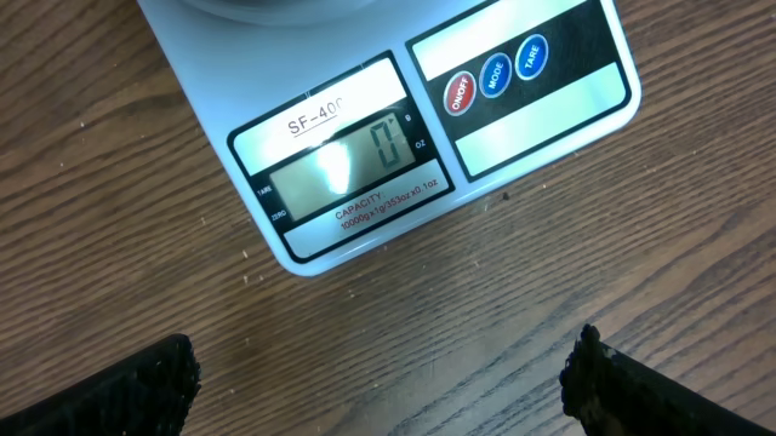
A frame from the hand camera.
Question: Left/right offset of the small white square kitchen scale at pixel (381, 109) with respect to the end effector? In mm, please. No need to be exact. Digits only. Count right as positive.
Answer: -2

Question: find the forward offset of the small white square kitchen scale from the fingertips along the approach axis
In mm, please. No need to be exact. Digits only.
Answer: 76

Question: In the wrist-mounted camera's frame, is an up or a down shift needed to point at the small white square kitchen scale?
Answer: up

